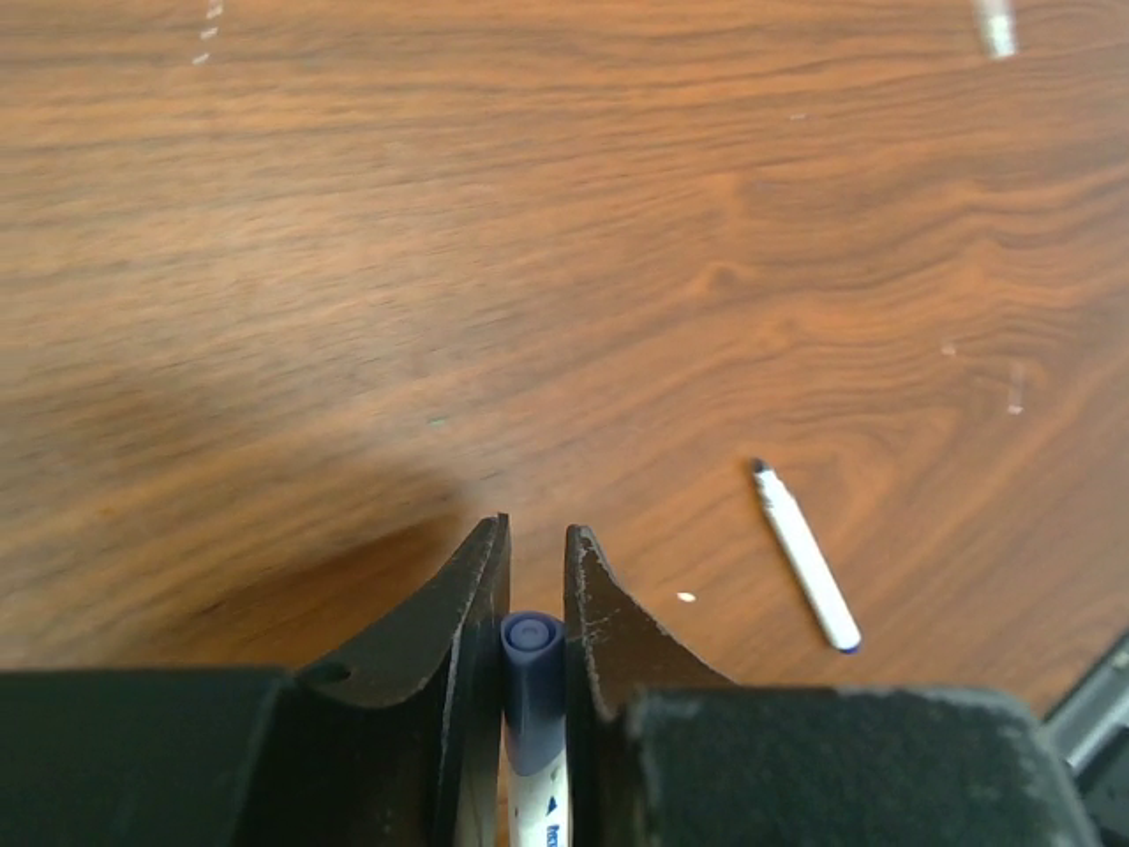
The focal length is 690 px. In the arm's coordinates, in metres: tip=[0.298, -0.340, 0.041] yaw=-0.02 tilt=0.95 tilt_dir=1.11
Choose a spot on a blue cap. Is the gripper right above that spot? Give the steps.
Blue cap: at (531, 634)
Spot straight below the gripper: (482, 525)
Error right in the picture ≈ -0.015 m (measured in the arm's xy plane; from this camera angle, the point appears right of the landing spot)
Error up in the picture ≈ -0.011 m
Picture right, in the arm's axes = (cos(yaw), sin(yaw)) = (cos(-0.02), sin(-0.02)) = (1.000, -0.020)
Picture up, in the arm's axes = (-sin(yaw), cos(yaw)) = (0.020, 1.000)
Move = error right × picture right + error up × picture up = -0.015 × (1.000, -0.020) + (-0.011) × (0.020, 1.000) = (-0.015, -0.011) m
New position = tip + move = (0.298, -0.340) + (-0.015, -0.011) = (0.283, -0.351) m
Length of the move = √((-0.015)² + (-0.011)²) = 0.019 m
Lined up (within 0.02 m)? 0.019 < 0.02, so yes
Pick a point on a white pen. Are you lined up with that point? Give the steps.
White pen: at (782, 510)
Spot straight below the gripper: (482, 525)
Error right in the picture ≈ 0.104 m
Error up in the picture ≈ -0.003 m
Picture right, in the arm's axes = (cos(yaw), sin(yaw)) = (cos(-0.02), sin(-0.02)) = (1.000, -0.020)
Picture up, in the arm's axes = (-sin(yaw), cos(yaw)) = (0.020, 1.000)
Move = error right × picture right + error up × picture up = 0.104 × (1.000, -0.020) + (-0.003) × (0.020, 1.000) = (0.104, -0.005) m
New position = tip + move = (0.298, -0.340) + (0.104, -0.005) = (0.402, -0.345) m
Length of the move = √(0.104² + (-0.005)²) = 0.104 m
Lined up (within 0.02 m)? 0.104 ≥ 0.02, so no
